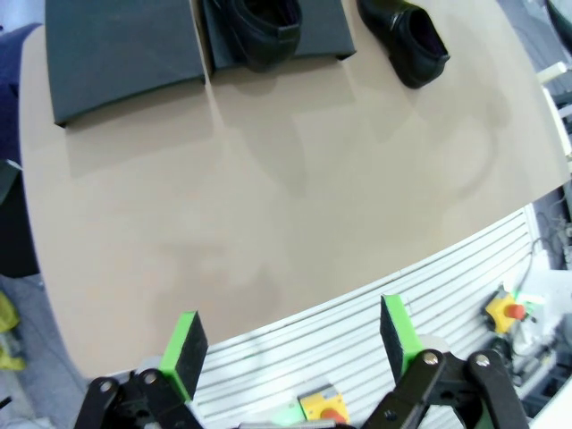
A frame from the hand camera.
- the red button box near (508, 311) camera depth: 0.62 m.
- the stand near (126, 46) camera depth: 0.35 m.
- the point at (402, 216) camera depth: 0.50 m.
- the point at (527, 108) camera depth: 0.63 m.
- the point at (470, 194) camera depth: 0.54 m.
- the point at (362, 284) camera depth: 0.47 m.
